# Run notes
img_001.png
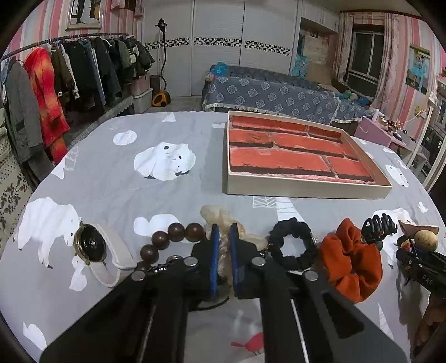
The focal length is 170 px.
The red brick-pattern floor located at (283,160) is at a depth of 29 cm.
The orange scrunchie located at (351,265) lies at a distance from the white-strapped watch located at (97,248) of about 27 cm.
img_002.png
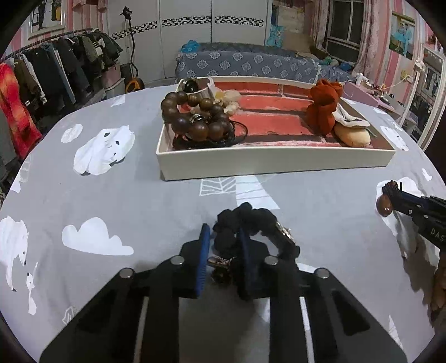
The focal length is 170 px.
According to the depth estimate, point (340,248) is 11 cm from the camera.
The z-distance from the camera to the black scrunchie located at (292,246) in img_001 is 17 cm.
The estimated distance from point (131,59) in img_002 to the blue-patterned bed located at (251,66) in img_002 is 239 cm.
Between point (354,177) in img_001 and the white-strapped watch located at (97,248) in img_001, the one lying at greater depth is point (354,177) in img_001.
